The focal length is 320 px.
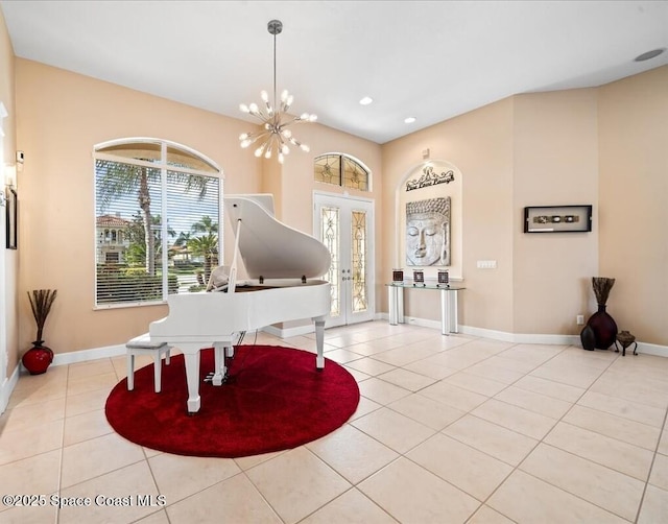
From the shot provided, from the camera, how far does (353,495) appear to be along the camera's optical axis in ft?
5.50

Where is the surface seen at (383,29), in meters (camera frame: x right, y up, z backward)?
(0.50, 2.34, -3.19)

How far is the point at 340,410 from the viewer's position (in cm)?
259

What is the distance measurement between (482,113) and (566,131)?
117 centimetres

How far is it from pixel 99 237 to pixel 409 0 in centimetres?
436

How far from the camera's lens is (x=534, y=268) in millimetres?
4594

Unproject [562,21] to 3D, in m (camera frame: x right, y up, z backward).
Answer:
(2.25, 2.37, -3.12)

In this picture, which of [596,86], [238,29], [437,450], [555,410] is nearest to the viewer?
[437,450]

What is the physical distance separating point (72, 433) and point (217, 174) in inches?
148

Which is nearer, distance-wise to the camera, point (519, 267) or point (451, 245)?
point (519, 267)

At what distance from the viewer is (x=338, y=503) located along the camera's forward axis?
1620 millimetres

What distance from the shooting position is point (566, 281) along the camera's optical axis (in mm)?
4523

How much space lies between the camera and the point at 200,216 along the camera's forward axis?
16.0 ft

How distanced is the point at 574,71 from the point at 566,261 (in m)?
2.48

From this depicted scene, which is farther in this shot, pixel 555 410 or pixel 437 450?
pixel 555 410

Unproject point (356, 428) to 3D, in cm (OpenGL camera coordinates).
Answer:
(17, -123, -234)

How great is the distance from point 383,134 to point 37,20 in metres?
4.81

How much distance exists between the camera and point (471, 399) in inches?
110

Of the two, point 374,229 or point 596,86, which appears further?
point 374,229

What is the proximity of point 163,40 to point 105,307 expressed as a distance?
3.19m

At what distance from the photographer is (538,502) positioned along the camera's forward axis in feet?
5.31

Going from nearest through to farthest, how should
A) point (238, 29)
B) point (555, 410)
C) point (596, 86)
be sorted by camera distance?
point (555, 410), point (238, 29), point (596, 86)

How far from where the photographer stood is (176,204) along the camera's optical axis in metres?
4.64
